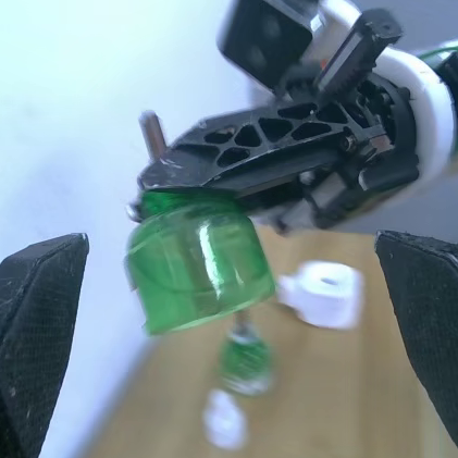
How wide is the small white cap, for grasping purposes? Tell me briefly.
Around 3 cm across.

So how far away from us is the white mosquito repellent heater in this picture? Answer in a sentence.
It's 43 cm away.

